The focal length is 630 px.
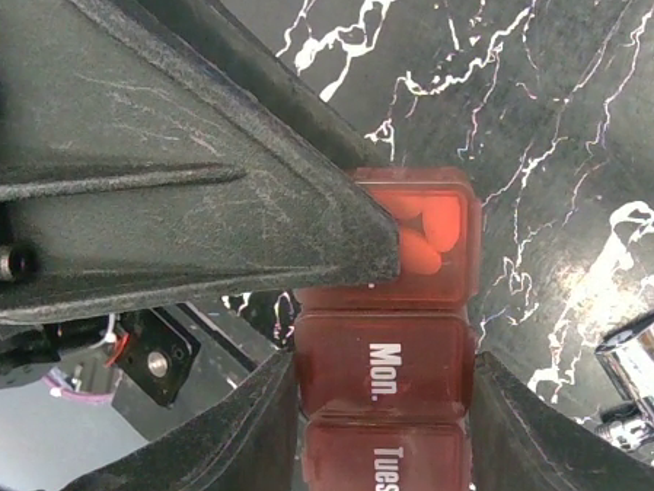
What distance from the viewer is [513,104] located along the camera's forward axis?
33.7 centimetres

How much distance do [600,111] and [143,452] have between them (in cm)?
29.5

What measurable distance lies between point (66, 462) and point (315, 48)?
45.5 centimetres

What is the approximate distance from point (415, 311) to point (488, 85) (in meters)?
0.238

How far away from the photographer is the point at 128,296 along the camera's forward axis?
0.123 metres

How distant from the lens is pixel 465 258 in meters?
0.134

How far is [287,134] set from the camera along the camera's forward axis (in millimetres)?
118

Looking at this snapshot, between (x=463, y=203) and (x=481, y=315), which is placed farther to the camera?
(x=481, y=315)

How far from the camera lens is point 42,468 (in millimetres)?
632

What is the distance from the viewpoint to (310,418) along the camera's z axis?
14.7 cm

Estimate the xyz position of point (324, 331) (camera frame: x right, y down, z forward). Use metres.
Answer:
(0.000, 0.019, 0.140)

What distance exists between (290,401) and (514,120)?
0.840 ft

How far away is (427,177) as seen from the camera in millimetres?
136

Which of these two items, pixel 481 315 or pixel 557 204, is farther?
pixel 481 315

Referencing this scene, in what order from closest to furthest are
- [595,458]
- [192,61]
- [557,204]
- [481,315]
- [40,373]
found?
[595,458], [192,61], [557,204], [481,315], [40,373]

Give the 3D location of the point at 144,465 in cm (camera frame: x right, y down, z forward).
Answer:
(-2.3, 2.8, 8.1)

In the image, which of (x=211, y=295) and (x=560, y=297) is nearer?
(x=211, y=295)

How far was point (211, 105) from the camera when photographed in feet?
0.381

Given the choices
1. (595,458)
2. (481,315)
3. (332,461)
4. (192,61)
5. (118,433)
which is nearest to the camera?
(595,458)

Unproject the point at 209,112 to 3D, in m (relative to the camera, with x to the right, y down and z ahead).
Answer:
(-0.021, -0.024, 0.117)

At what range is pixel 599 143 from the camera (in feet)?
1.036

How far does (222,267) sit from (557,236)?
0.827 ft

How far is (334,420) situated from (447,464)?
2.8 centimetres
